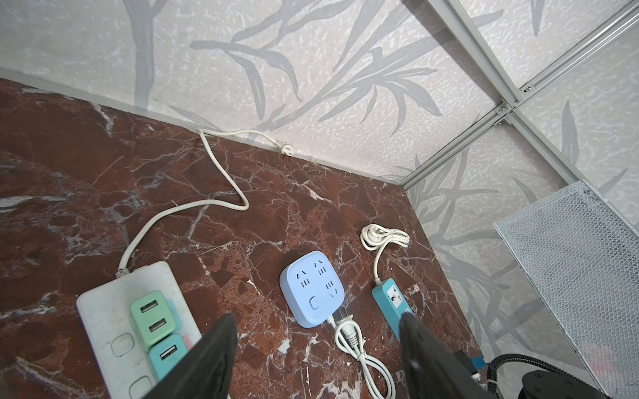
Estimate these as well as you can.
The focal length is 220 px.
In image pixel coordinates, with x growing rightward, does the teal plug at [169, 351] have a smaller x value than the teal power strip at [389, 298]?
yes
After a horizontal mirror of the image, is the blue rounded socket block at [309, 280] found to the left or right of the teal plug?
left
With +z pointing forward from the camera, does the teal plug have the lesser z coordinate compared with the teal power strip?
yes
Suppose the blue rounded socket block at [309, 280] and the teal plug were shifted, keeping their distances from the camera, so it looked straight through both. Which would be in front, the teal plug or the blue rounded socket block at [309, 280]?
the teal plug
